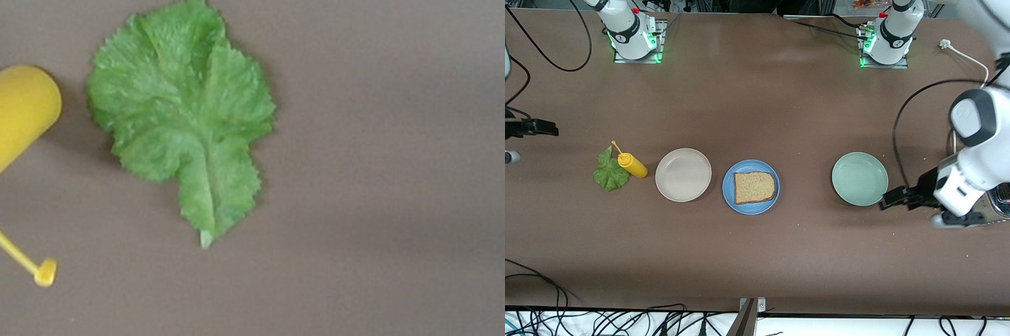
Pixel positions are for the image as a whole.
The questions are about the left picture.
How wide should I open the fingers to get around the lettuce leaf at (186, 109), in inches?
About 4.4in.
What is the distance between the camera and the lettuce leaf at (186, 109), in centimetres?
Somewhere near 41.6cm.
